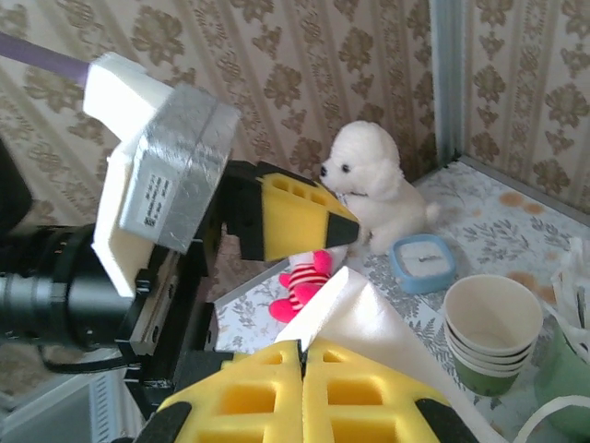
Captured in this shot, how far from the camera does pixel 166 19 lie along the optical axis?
18.19 inches

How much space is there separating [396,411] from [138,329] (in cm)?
10.2

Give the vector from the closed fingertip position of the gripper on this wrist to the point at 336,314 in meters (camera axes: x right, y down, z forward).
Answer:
(0.009, -0.011, 0.004)

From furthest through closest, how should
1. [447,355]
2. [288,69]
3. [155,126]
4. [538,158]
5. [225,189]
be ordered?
[538,158]
[288,69]
[447,355]
[225,189]
[155,126]

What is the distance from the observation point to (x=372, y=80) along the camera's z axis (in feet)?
2.12

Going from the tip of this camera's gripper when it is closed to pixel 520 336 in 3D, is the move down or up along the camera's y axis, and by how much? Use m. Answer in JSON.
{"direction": "down", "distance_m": 0.087}

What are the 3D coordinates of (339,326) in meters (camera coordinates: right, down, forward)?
(0.011, 0.028, 0.096)

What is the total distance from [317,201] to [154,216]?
4.62 inches

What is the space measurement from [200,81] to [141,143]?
0.47 metres

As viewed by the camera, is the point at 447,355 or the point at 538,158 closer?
the point at 447,355

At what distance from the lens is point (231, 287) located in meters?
0.76

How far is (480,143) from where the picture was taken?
0.74 meters

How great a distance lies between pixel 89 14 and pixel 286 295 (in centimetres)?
49.5

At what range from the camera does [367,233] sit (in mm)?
642

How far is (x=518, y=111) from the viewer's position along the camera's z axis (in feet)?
2.04

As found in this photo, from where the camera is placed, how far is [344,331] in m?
0.10

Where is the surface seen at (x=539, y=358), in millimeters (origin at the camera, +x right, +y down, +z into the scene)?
(308, 174, 452)

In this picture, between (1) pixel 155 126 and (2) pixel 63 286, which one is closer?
(1) pixel 155 126

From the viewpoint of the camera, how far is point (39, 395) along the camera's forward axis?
651 mm

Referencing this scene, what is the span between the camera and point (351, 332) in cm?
9.6

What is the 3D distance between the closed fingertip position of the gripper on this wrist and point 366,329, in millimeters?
19

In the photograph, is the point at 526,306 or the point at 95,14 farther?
the point at 95,14

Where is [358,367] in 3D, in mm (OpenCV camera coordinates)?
(12, 30, 74)

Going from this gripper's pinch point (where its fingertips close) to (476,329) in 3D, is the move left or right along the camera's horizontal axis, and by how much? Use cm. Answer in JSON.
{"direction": "right", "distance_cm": 21.1}

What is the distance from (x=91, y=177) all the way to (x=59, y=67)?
44.8 cm

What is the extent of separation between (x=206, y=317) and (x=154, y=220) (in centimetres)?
7.8

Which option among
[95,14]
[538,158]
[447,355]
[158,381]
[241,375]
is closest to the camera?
[241,375]
